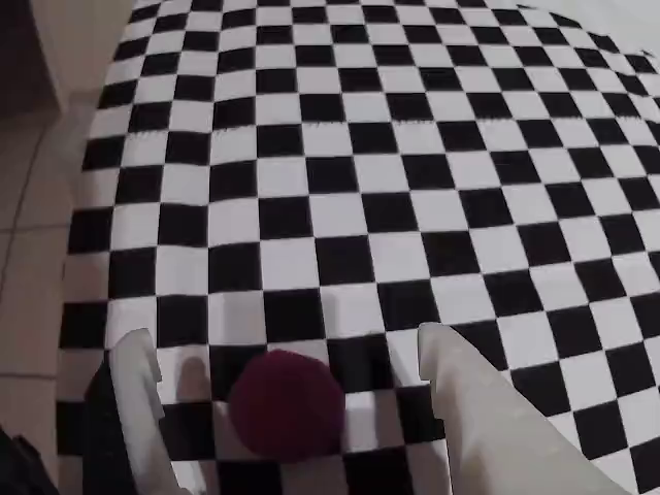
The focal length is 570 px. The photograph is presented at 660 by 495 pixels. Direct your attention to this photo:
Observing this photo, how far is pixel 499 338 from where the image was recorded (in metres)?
0.195

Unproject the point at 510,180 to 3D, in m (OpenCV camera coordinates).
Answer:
(0.060, -0.027, 0.237)

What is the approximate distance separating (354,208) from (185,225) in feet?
0.220

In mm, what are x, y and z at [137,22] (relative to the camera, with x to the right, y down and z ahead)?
(-139, -131, 286)

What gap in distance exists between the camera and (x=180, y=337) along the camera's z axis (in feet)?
0.606

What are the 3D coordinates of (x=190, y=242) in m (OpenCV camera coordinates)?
(-0.068, 0.000, 0.206)

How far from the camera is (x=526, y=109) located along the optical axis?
26.5 centimetres

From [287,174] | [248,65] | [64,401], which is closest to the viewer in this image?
[64,401]

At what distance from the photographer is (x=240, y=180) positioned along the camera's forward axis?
0.225 m

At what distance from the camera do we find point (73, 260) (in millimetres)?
195

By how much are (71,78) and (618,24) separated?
1.324m

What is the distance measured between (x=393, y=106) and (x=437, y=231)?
71 millimetres

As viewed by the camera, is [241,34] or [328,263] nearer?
[328,263]

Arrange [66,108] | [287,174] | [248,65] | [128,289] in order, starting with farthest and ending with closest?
[66,108]
[248,65]
[287,174]
[128,289]

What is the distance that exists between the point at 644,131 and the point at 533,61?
0.241 feet

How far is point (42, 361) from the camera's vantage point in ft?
3.075

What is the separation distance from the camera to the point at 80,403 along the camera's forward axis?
0.166m

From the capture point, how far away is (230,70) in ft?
0.867

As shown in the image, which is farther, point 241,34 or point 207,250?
point 241,34

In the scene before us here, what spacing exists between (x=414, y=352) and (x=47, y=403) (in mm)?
992

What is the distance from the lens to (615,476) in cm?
16.7

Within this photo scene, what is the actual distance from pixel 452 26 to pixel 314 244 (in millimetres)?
168

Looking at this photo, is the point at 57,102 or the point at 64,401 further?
the point at 57,102
